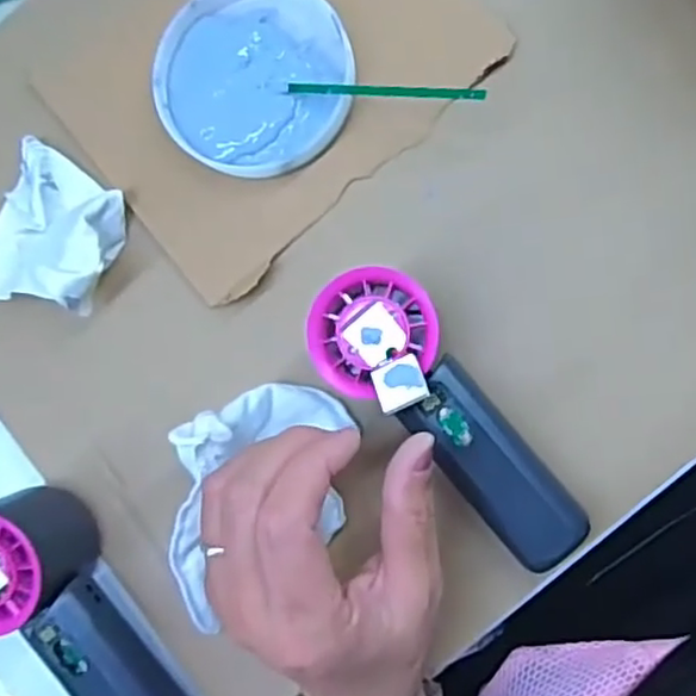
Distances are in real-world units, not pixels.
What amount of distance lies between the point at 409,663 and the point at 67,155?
0.311 meters

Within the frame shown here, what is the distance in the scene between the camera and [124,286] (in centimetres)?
41.2

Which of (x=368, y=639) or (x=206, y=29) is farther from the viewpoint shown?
(x=206, y=29)

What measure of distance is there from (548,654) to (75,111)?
391 mm

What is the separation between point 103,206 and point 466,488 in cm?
23.1

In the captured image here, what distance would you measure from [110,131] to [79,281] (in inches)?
3.57

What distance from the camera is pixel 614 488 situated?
357mm

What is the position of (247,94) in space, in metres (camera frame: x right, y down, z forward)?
(-0.051, -0.131, 0.399)

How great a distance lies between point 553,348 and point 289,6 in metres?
0.223

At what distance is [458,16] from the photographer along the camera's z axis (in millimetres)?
379

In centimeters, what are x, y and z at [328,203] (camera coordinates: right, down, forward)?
(-0.9, -7.4, 39.0)

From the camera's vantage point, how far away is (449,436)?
1.102 ft

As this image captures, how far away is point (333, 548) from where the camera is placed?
1.214 feet

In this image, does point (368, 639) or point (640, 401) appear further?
point (640, 401)

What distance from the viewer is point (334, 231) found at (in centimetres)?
38.9

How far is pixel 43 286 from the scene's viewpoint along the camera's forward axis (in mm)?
388

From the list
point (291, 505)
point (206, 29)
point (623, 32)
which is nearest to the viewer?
point (291, 505)

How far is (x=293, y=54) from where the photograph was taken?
39.8 cm

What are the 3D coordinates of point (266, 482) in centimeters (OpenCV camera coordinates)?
(-2.8, 4.8, 28.1)

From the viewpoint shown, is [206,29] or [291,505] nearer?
[291,505]

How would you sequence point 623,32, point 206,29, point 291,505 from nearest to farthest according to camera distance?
point 291,505 → point 623,32 → point 206,29

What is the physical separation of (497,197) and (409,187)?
45 mm

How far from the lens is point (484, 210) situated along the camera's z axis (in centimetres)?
37.9
